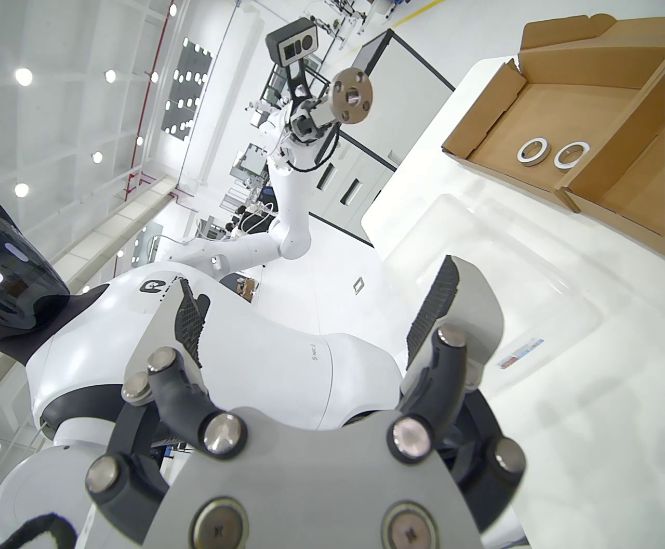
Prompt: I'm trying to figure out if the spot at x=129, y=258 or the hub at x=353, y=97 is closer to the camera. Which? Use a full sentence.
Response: Measured from the camera, the closer of the spot at x=129, y=258 and the hub at x=353, y=97 is the hub at x=353, y=97.

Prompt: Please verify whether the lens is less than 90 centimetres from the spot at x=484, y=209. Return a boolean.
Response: true

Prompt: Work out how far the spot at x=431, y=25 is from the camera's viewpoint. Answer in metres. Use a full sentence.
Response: From the lens, the spot at x=431, y=25 is about 2.552 metres away.

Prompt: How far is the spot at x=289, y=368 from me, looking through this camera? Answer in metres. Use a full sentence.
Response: From where the picture was taken, the spot at x=289, y=368 is about 0.436 metres away.

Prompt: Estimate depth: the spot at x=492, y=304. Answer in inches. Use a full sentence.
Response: The spot at x=492, y=304 lies at roughly 3.0 inches from the camera.

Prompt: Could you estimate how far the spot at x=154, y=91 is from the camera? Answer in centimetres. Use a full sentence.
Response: The spot at x=154, y=91 has a depth from the camera of 435.2 centimetres.

